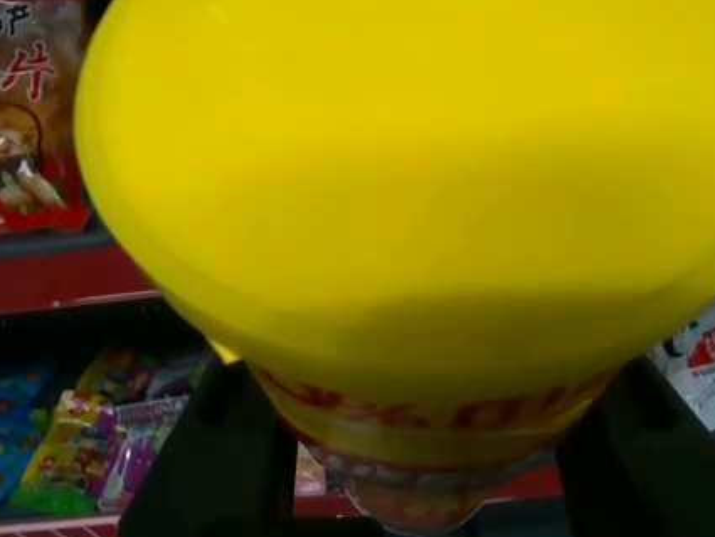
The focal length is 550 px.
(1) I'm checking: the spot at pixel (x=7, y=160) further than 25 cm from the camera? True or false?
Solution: True.
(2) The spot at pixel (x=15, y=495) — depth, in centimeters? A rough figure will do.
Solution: 70
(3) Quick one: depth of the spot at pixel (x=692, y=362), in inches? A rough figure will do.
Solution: 28
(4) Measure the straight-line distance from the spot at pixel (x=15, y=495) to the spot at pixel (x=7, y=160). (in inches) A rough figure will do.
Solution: 19
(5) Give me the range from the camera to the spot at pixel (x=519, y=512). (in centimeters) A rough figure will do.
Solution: 99
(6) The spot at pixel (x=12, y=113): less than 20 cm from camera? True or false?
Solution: False.
